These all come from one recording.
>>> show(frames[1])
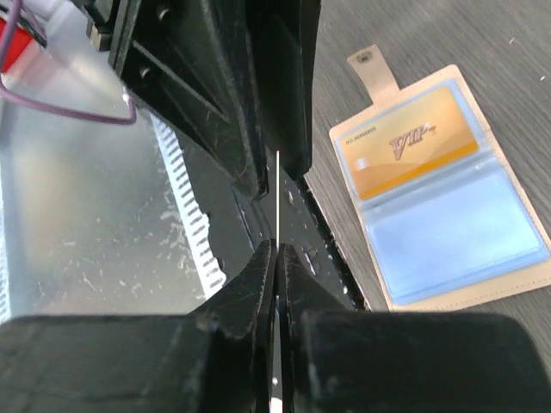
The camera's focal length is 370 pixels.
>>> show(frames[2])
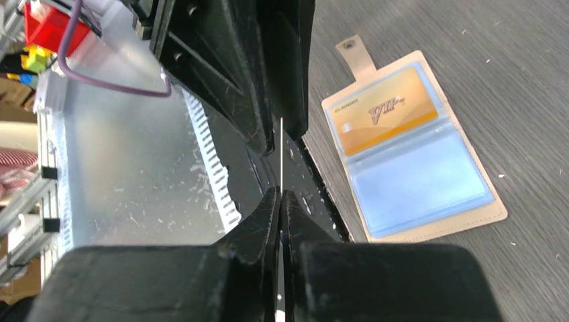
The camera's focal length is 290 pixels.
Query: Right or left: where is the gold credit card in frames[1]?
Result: Right.
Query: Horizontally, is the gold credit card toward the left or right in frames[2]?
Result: Right.
